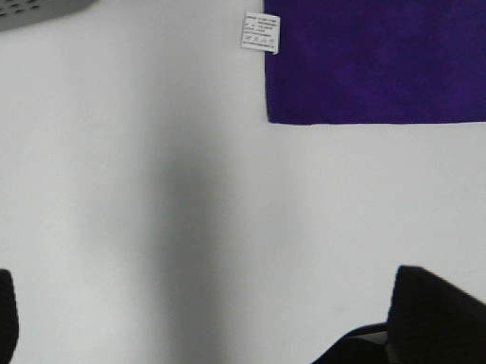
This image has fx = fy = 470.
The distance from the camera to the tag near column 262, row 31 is 35cm.
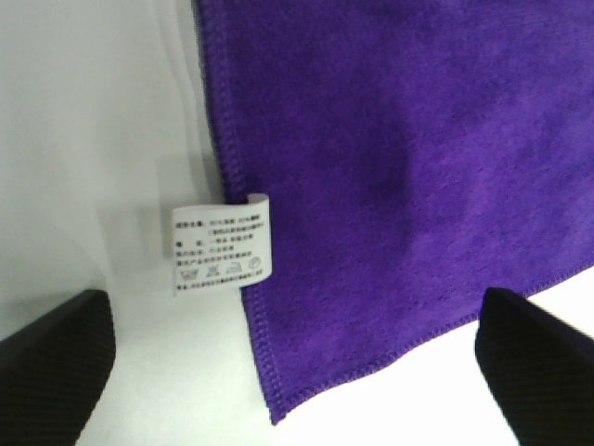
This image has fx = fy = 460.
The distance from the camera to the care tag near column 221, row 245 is 12cm.
